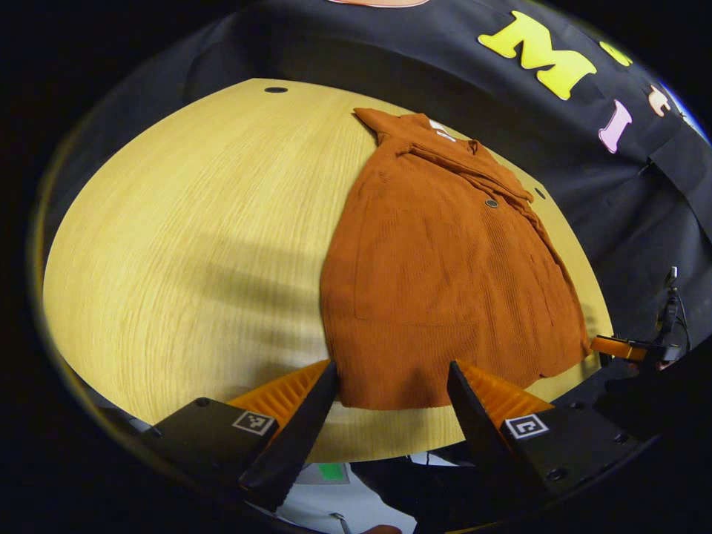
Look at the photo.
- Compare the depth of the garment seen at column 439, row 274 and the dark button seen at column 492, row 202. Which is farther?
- the dark button
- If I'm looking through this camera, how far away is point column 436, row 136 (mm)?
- 371 millimetres
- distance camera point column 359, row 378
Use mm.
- 144 millimetres
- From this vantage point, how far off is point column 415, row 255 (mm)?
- 214 millimetres
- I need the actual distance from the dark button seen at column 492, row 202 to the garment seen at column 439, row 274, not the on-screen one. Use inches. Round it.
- 8 inches
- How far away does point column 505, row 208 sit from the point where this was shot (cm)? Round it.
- 33 centimetres
